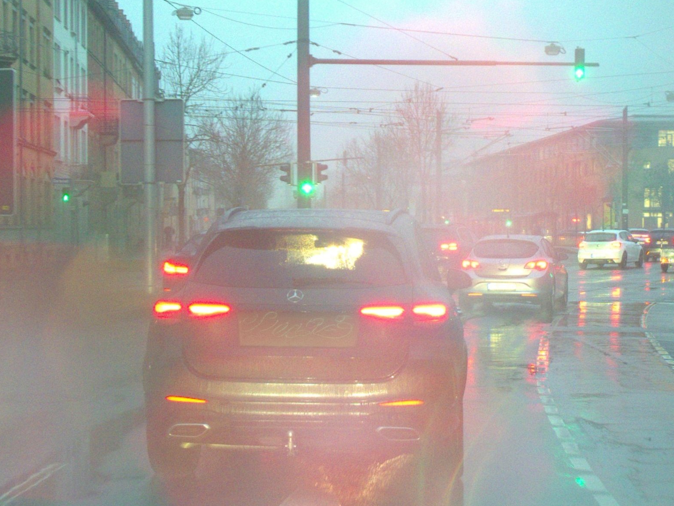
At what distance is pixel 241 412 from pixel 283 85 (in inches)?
66.5

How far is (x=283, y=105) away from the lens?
25.3 feet

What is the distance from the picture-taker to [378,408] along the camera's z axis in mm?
7616

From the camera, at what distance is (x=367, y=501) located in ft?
24.9

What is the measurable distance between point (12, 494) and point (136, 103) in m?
20.9

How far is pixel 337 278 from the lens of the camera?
25.3ft

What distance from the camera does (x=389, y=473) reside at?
7.63 meters

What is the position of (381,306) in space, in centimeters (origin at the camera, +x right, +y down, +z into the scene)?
(23, 28, 771)

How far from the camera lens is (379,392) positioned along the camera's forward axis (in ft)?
25.1

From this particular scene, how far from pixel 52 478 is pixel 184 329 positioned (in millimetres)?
1011

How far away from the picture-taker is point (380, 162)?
7.71 meters

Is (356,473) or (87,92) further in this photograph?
(87,92)

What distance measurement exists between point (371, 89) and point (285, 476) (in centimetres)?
203

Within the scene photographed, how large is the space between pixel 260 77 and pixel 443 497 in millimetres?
2337

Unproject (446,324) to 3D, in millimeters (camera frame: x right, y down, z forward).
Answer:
(576, 374, 7812)

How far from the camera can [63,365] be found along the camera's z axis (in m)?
7.57

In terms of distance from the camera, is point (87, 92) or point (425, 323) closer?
point (425, 323)

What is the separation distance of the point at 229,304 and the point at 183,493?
1.00 meters

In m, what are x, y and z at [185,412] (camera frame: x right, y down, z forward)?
(-0.79, 0.83, 7.74)

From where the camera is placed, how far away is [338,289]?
7719 millimetres

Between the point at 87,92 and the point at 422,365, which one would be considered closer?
the point at 422,365
